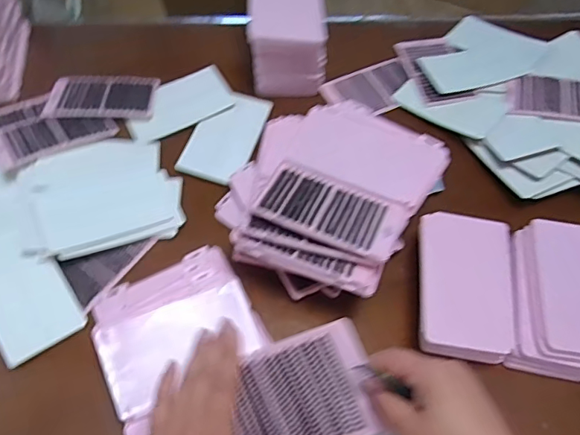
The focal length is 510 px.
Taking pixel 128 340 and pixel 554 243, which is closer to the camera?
pixel 128 340

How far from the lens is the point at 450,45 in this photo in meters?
0.982

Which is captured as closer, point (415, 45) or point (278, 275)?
point (278, 275)

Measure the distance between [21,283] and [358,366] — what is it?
481 millimetres

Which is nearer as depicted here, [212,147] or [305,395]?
[305,395]

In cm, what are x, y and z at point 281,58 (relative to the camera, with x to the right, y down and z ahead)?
(-1.5, -25.8, 82.6)

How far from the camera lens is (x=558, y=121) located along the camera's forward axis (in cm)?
83.2

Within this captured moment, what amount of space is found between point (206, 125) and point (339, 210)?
30.4 cm

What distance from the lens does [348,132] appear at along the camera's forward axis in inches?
29.64

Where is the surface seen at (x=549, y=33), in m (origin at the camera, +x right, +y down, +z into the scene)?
(0.502, -0.355, 0.995)

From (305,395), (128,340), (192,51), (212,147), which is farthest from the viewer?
(192,51)

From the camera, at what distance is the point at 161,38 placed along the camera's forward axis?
3.873 ft

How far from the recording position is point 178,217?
0.757 metres

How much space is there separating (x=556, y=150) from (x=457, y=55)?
25.3 centimetres

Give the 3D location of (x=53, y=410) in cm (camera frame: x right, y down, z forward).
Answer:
(-30.0, 24.4, 64.4)

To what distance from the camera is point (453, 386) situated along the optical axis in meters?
0.409

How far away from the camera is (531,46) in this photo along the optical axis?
3.183 feet

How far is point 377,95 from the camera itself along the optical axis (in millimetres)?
908

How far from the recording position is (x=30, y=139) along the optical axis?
0.769 m

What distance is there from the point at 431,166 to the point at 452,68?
30.5cm

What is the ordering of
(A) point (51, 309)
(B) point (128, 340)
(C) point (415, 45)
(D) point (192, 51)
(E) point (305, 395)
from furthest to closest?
(D) point (192, 51)
(C) point (415, 45)
(A) point (51, 309)
(B) point (128, 340)
(E) point (305, 395)

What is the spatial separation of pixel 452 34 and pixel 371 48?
0.158 m

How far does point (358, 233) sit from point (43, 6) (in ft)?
5.117
